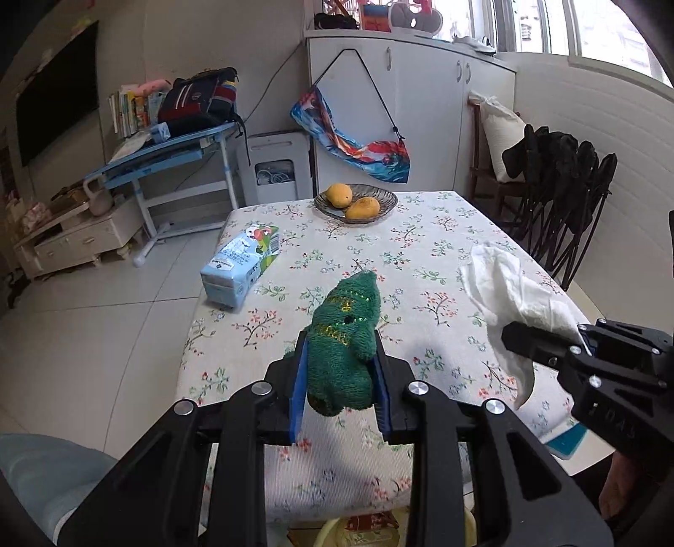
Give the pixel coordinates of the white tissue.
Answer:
(514,295)

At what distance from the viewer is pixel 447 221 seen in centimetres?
42.4

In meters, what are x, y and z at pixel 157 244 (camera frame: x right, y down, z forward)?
(-1.058, -0.175, 1.279)

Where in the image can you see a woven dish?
(379, 196)

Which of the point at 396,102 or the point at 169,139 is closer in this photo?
the point at 169,139

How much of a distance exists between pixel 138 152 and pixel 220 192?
0.625 meters

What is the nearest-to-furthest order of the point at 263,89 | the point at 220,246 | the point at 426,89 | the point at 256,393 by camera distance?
the point at 256,393
the point at 220,246
the point at 426,89
the point at 263,89

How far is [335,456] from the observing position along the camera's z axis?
154 millimetres

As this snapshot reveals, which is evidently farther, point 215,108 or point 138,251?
point 138,251

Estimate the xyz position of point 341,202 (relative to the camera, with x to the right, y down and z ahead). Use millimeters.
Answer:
(11, -126, 451)

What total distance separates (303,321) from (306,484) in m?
0.162

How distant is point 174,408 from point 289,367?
45 millimetres

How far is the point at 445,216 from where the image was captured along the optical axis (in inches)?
17.38

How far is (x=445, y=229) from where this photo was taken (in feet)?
1.324

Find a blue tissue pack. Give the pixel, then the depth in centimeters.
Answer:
(240, 265), 26.6 centimeters

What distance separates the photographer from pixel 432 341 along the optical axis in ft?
0.777

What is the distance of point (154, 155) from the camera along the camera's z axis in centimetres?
82.4

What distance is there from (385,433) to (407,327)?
0.650 ft

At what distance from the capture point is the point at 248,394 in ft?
0.240

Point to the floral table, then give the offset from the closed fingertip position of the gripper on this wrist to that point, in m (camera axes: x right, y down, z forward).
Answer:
[421, 236], offset (0.136, -0.094, 0.261)

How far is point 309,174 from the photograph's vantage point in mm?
1215

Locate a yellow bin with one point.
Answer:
(337, 532)

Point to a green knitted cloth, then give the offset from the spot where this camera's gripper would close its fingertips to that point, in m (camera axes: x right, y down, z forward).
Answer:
[346,337], offset (0.005, -0.009, -0.028)
